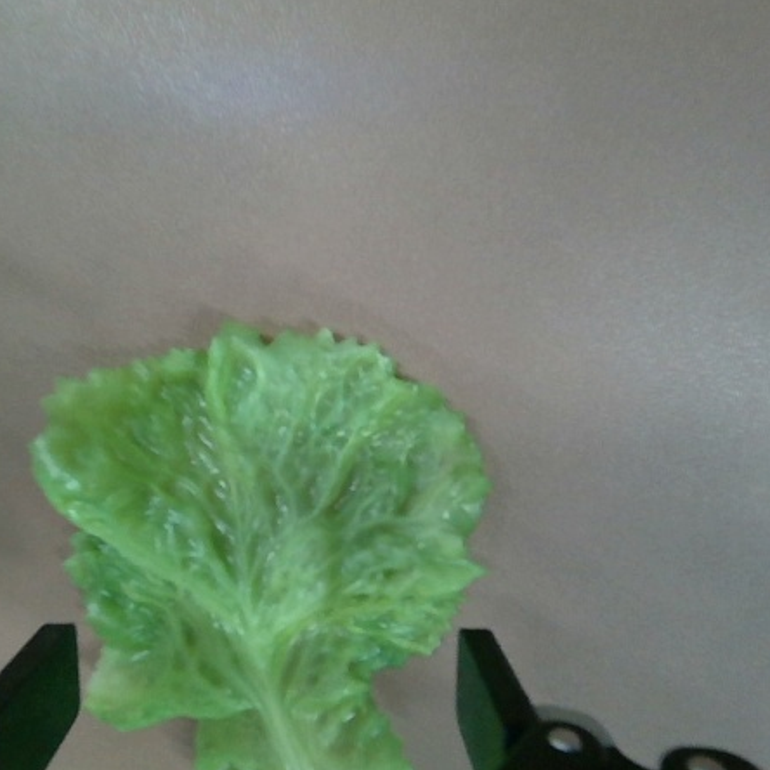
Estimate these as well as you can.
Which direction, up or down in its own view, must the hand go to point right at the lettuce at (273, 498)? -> up
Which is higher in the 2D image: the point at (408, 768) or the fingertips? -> the fingertips
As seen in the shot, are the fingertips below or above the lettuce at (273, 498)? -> below
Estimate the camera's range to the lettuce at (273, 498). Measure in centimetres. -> 16.7 cm
